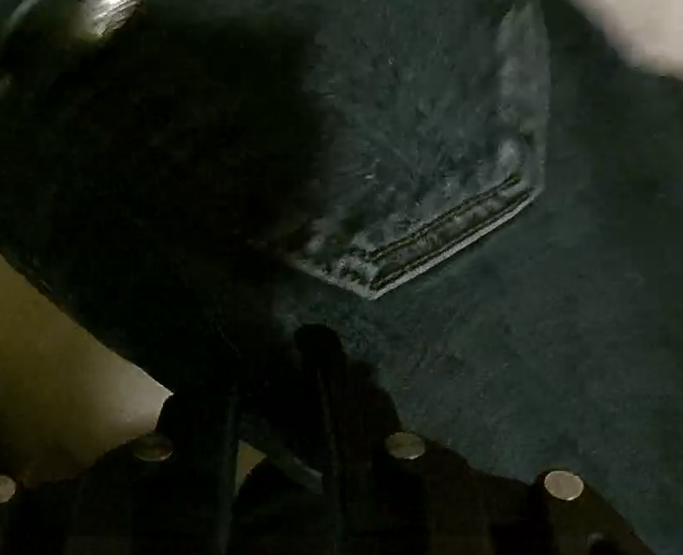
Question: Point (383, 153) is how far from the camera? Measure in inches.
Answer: Point (383, 153) sits about 4.9 in away.

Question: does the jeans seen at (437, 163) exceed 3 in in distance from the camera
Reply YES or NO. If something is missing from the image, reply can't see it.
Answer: YES

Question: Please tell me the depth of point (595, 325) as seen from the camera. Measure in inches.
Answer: The depth is 5.8 in.

